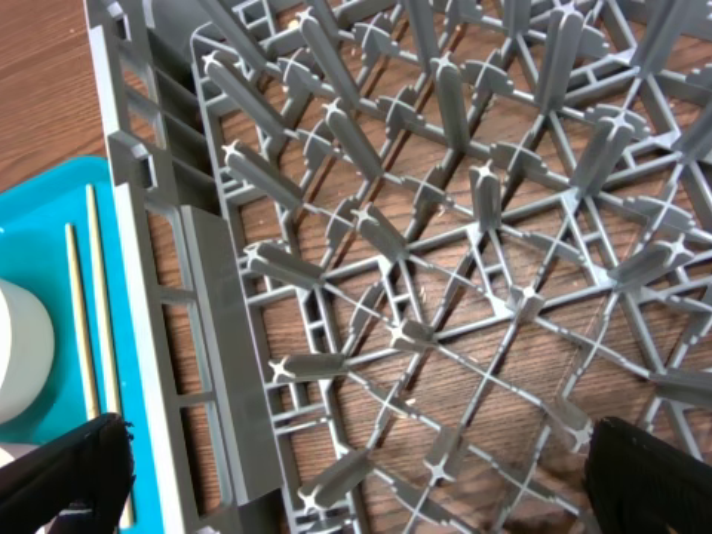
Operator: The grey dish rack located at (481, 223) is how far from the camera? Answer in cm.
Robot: The depth is 25.5 cm.
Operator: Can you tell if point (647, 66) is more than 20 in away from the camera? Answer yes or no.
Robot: No.
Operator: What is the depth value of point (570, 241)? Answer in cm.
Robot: I'd estimate 26.6 cm.
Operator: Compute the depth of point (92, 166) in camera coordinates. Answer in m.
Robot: Its depth is about 0.360 m.
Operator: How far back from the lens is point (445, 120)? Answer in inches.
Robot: 10.0 in from the camera.
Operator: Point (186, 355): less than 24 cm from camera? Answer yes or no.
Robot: No.
